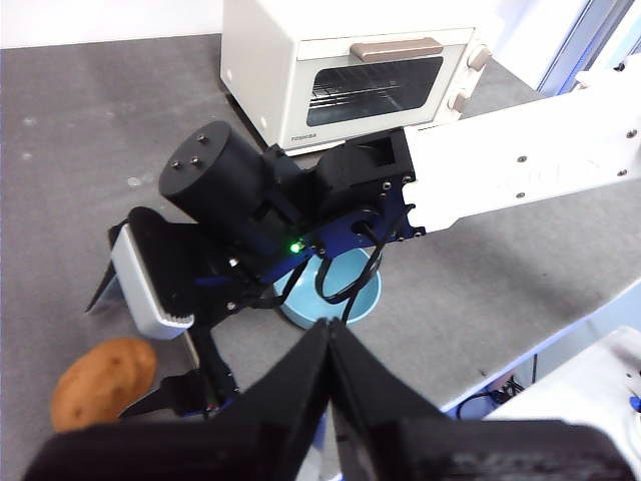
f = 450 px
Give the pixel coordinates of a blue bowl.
(347,269)
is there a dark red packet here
no
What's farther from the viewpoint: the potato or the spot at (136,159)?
The spot at (136,159) is further away.
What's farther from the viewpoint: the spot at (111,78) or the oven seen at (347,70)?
The spot at (111,78) is more distant.
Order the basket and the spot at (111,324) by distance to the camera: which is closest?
I can't tell, because I don't see any basket.
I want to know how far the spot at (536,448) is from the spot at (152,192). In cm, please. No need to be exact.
The distance is about 60 cm.
